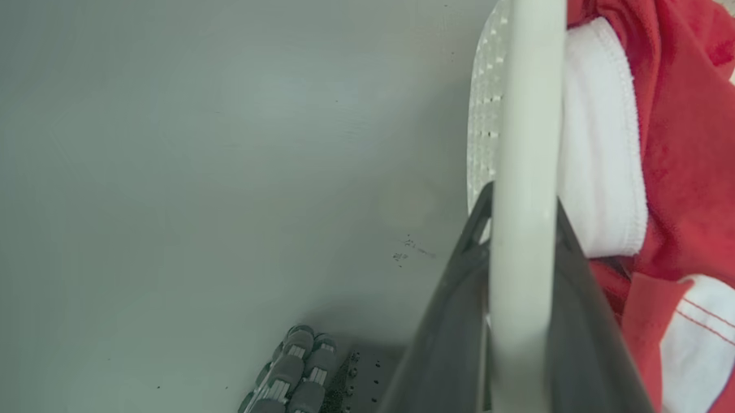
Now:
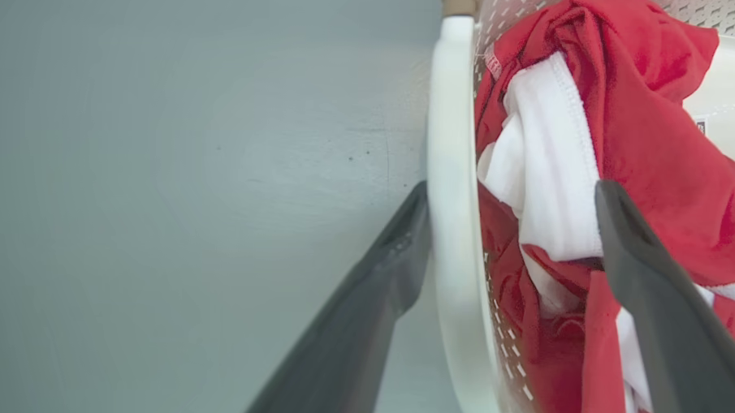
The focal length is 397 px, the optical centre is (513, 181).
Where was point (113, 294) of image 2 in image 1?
[219, 8]
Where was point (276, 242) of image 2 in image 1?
[324, 0]
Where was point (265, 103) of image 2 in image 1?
out of view
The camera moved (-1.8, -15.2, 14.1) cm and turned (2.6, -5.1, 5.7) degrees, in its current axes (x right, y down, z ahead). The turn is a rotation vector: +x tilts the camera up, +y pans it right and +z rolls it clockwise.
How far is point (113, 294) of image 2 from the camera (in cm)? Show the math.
In image 1: (219, 8)
Lens distortion: too large to triangulate
Estimated depth ≈ 18.1 cm
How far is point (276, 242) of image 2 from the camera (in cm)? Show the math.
In image 1: (324, 0)
Lens distortion: small
Corrected for the turn = (324, 0) rotated by (-2.6, 5.1, -5.7) degrees = (354, 44)
Shift in y = 44 − 242 = -198 px
Pixels from centre = 44 − 181 = -137 px
Depth = (focal length × move down − pixels from centre × move ahead) / shift = (397 × (-15.2) − (-137) × 14.1) / (-198) = (-6034.4 − (-1931.7)) / (-198) = -4102.7 / (-198) = 20.7 cm
